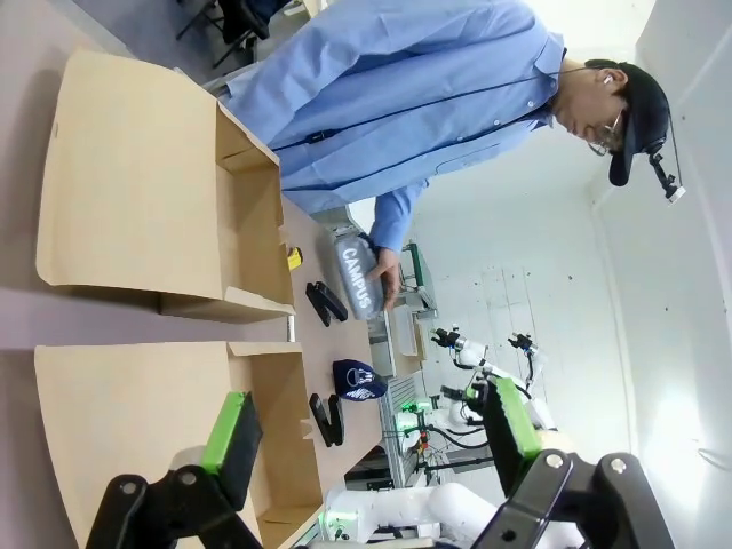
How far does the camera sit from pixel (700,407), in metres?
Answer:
Close to 2.191 m.
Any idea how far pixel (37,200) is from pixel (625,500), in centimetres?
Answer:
approx 40.7 cm
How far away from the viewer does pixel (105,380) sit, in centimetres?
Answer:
Approximately 25.7 cm.
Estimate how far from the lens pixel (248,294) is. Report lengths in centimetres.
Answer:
Depth: 43.5 cm.
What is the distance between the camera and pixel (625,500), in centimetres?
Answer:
Its depth is about 7.0 cm.
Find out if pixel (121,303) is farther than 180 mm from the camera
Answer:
Yes
